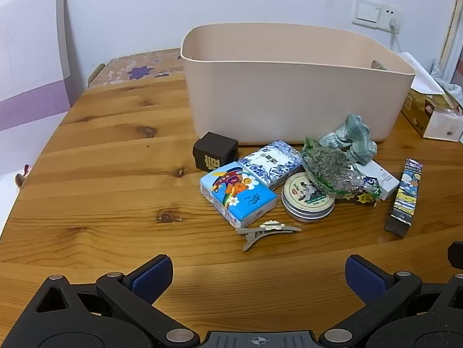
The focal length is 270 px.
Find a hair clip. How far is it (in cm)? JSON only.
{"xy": [266, 230], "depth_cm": 23.9}
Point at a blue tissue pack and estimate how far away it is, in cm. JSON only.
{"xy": [238, 197], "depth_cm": 24.9}
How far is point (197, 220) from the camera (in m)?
0.256
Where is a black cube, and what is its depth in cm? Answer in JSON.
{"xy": [214, 154], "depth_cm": 27.7}
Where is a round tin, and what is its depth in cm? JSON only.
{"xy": [308, 197], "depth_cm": 25.6}
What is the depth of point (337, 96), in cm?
27.4
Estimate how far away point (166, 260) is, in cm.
13.1
